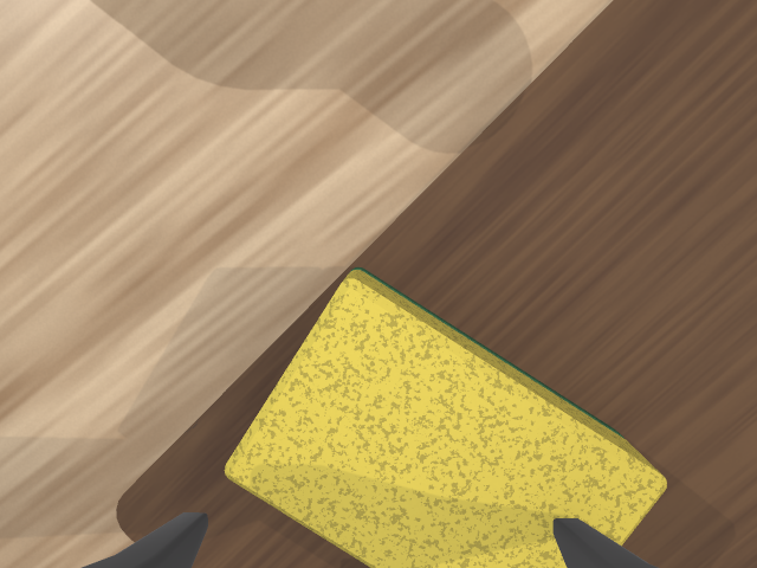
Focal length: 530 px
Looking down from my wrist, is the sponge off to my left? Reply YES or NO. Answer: NO.
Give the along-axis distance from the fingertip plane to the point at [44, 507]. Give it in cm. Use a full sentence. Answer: Depth-wise, along the approach, the point at [44, 507] lies in front of the fingers by 3.5 centimeters.
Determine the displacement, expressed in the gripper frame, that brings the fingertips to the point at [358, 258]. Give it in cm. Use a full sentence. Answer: Getting the fingertips onto the point at [358, 258] requires moving 0.6 centimeters left, 5.9 centimeters up and 3.0 centimeters forward.
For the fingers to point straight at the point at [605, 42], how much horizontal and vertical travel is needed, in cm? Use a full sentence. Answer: Relative to where the gripper currently aims, the point at [605, 42] lies 5.7 centimeters right and 11.4 centimeters up.
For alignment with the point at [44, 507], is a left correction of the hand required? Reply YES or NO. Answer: YES.
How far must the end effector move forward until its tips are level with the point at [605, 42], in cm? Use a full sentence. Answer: The forward distance from the fingertips along the gripper's pointing direction to the point at [605, 42] is 2.7 centimeters.
